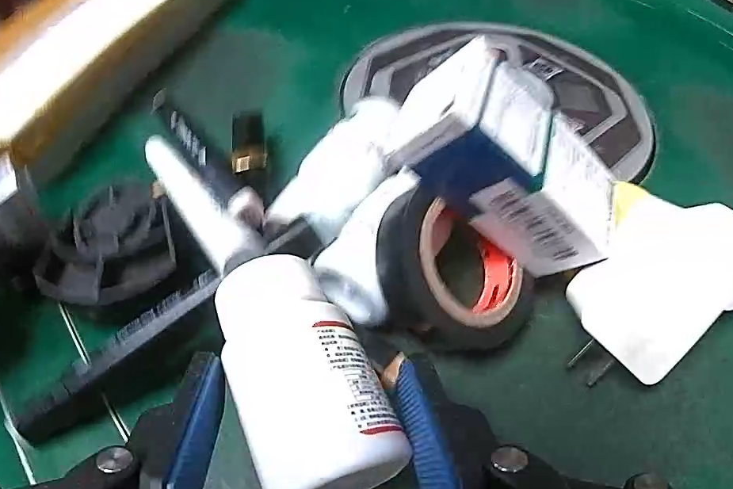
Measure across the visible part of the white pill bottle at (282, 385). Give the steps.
Actual span ≈ 3.3 cm
Endpoints: (235, 403), (365, 355)
Span in the image = √((365 − 235)² + (403 − 355)²) = 139 px
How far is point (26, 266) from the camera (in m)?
0.194
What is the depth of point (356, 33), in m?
0.334
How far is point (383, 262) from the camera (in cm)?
15.6
